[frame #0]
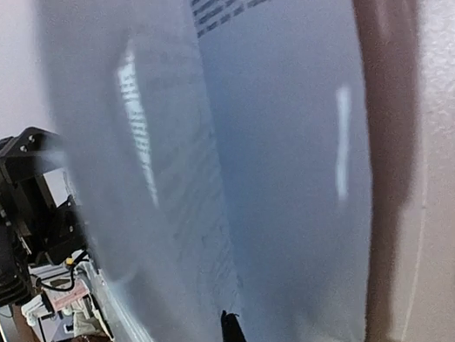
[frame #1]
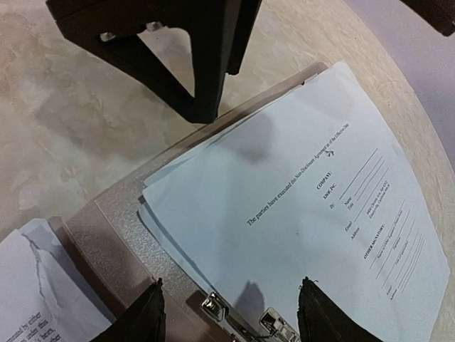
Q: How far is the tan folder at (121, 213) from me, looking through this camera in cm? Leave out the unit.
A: 11.4
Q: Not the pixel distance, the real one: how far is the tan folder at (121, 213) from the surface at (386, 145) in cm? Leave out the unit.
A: 24.5
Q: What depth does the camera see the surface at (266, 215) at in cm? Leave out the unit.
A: 13.9
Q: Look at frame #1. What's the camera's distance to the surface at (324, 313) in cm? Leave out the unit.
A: 6.6
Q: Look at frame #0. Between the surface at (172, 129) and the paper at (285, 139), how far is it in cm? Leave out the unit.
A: 3.8
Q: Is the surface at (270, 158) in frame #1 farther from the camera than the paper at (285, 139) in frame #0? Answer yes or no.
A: Yes
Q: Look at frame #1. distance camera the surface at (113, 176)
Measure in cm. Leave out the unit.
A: 12.0
